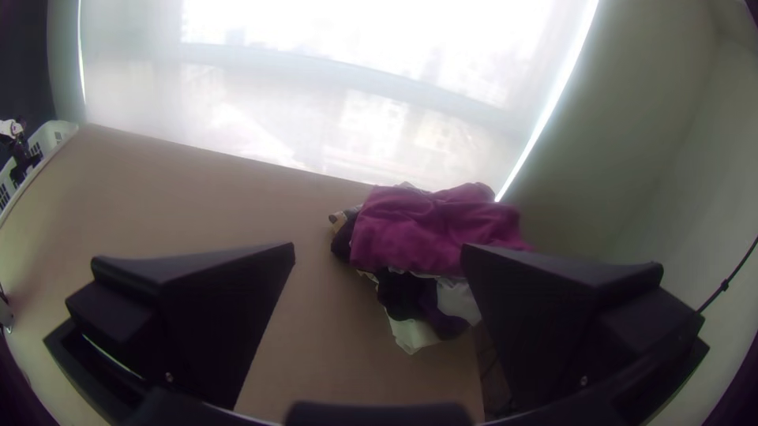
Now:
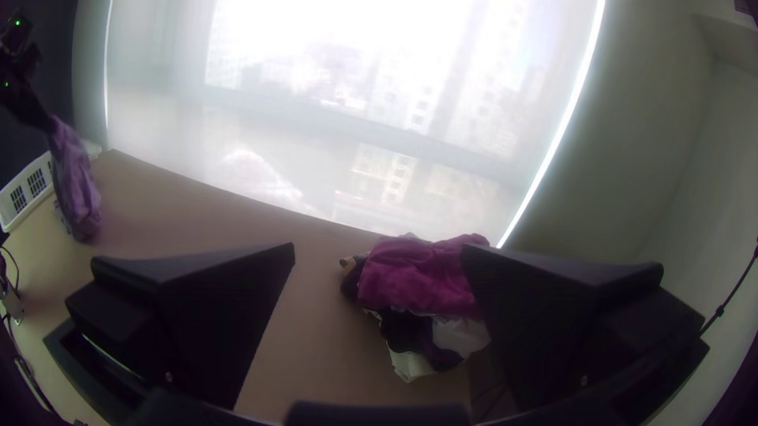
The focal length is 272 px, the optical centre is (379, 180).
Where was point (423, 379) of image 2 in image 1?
[428, 349]
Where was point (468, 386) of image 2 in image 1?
[475, 354]
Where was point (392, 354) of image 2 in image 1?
[392, 323]
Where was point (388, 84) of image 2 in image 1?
[377, 26]
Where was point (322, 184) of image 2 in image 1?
[309, 136]
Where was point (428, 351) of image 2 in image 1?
[432, 318]
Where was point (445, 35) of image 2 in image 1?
out of view
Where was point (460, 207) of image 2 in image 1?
[457, 158]
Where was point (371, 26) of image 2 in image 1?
out of view
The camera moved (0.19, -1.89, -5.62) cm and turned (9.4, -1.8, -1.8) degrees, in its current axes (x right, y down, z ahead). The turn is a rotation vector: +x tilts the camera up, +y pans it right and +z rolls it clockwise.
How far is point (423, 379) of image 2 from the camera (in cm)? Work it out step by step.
Same point in image 1: (428, 349)
Lens distortion: too large to triangulate
Estimated depth ≈ 36.9 cm
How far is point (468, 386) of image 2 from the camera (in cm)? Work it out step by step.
Same point in image 1: (475, 354)
Lens distortion: too large to triangulate
Estimated depth ≈ 36.5 cm
